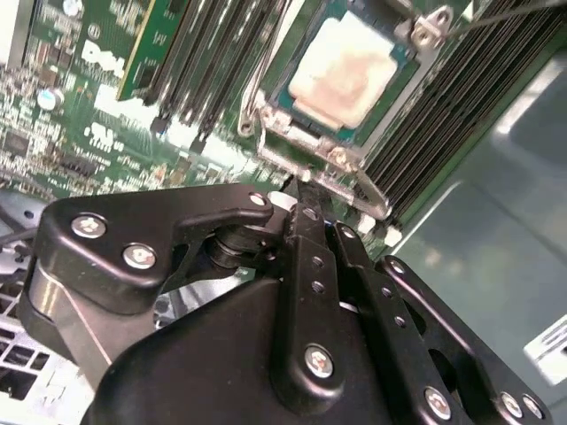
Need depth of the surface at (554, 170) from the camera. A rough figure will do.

16 centimetres.

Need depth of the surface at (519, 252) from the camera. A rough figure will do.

15 centimetres.

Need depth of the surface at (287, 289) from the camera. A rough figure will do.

8 centimetres.

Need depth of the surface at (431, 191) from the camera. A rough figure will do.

21 centimetres.

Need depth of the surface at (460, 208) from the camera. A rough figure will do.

20 centimetres.

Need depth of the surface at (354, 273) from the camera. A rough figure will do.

10 centimetres.

